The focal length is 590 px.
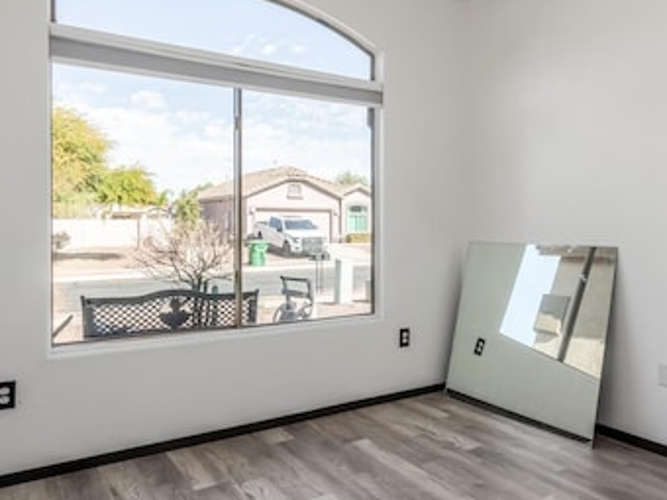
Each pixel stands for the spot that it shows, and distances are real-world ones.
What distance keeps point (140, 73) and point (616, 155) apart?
2.61m

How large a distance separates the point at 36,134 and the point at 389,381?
2.50 m

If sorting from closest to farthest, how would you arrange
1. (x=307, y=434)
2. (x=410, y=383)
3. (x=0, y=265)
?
(x=0, y=265), (x=307, y=434), (x=410, y=383)

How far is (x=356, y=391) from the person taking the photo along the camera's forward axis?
3.87 meters

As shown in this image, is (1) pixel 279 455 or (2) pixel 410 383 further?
(2) pixel 410 383

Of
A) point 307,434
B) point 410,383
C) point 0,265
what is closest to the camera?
point 0,265

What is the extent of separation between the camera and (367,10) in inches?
149

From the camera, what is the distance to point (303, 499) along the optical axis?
2644mm

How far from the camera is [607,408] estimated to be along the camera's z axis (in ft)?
10.4

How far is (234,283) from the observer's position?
3.57 metres

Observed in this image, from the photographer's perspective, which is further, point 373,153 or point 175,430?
point 373,153

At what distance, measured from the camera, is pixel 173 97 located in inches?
131

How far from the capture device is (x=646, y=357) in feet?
9.73

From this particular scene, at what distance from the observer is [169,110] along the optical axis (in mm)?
3316

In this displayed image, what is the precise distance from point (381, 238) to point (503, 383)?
1.23 m

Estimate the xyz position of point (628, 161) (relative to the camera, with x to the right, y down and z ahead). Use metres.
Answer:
(1.64, -0.49, 3.02)

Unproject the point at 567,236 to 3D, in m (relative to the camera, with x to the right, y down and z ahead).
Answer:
(1.44, -0.08, 3.41)

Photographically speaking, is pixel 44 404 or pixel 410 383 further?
pixel 410 383

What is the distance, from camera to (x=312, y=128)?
12.4 ft

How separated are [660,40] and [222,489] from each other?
310 cm

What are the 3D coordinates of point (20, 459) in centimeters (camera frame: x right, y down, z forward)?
(-140, 95, 297)

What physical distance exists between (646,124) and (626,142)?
15 cm

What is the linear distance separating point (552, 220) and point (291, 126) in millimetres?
1736
